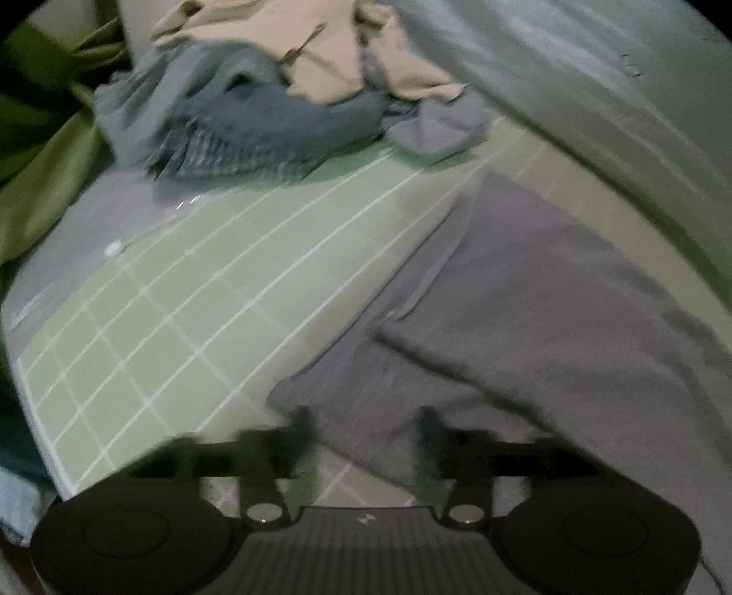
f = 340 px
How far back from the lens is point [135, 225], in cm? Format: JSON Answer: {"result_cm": 26.2}
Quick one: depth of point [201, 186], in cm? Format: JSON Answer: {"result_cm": 29.1}
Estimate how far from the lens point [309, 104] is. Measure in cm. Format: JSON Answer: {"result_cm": 26.3}
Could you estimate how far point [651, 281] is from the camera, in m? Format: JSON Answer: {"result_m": 0.292}
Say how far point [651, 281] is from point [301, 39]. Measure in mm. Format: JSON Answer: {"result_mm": 457}
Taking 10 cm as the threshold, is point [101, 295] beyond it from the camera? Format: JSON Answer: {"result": true}
